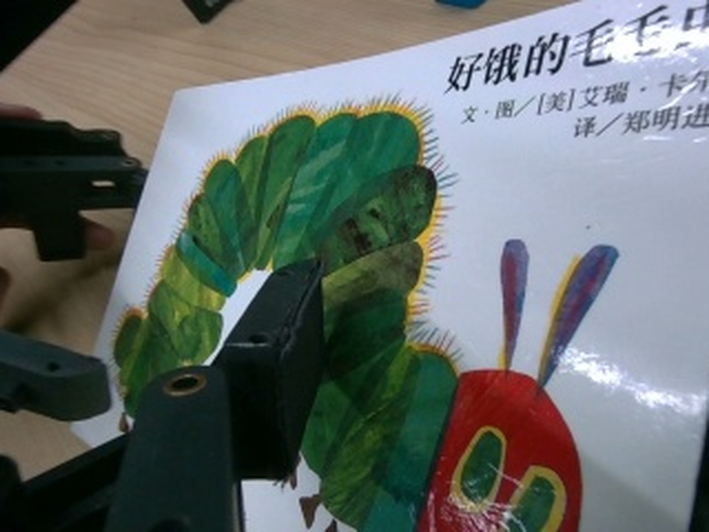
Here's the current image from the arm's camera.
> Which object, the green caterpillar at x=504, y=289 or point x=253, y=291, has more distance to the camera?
Point x=253, y=291
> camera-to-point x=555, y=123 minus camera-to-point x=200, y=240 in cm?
Roughly -6.8 centimeters
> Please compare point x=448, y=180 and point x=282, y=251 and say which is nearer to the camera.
Point x=448, y=180
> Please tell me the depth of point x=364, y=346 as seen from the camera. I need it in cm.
Roughly 9.1 centimeters
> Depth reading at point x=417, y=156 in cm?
Roughly 9.4 centimeters
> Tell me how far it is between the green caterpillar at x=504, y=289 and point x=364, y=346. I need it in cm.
Roughly 2.9 centimeters
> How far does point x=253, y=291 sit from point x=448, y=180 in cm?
Roughly 5.5 centimeters
